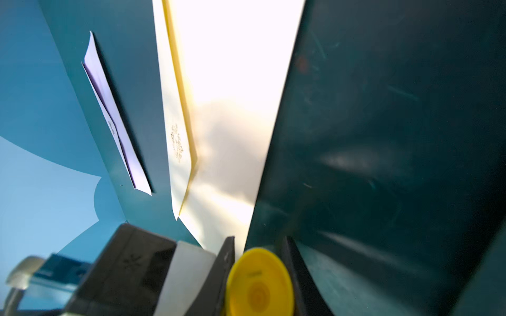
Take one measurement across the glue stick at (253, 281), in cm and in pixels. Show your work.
True size ≈ 2.5 cm
Opposite edges: (227, 281), (291, 281)
Apparent size = 291 - 227 = 64 px
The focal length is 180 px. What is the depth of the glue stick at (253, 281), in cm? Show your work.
Distance = focal length × true size / apparent size = 180 × 2.5 / 64 = 7.0 cm
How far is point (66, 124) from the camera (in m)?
0.48
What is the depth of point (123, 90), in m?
0.22
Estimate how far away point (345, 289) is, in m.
0.09
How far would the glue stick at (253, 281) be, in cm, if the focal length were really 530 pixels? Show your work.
Distance = focal length × true size / apparent size = 530 × 2.5 / 64 = 20.7 cm
